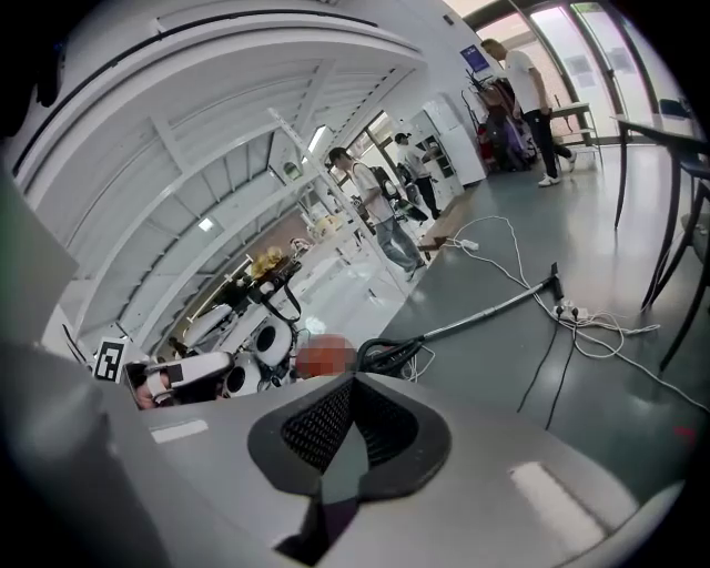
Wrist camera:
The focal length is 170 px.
The wand located at <488, 312> sits 81 centimeters from the camera.
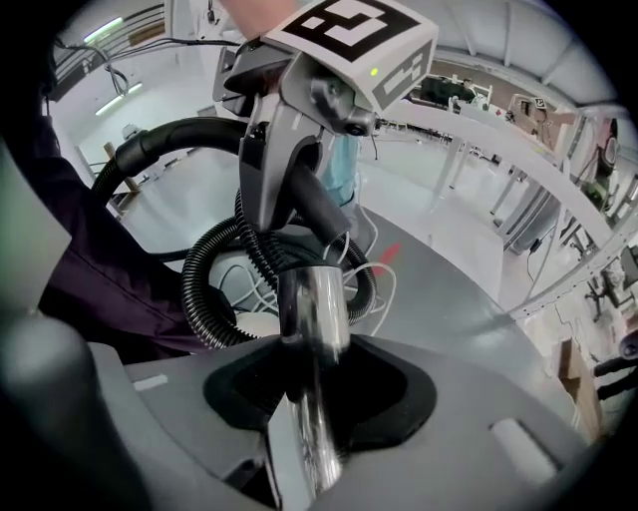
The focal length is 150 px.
The chrome wand located at <311, 309> sits 8 centimeters from the camera.
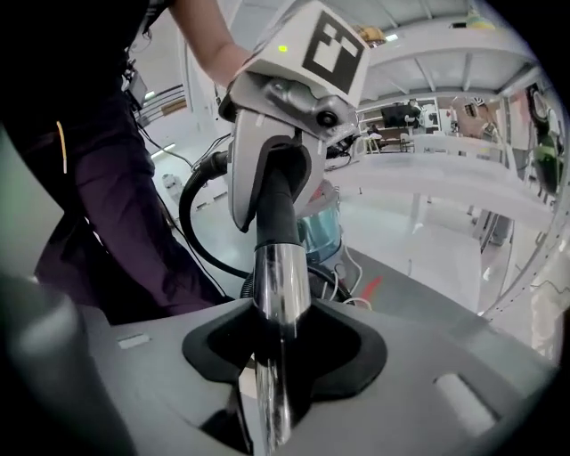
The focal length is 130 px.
The chrome tube located at <280, 286> sits 9 centimeters from the camera.
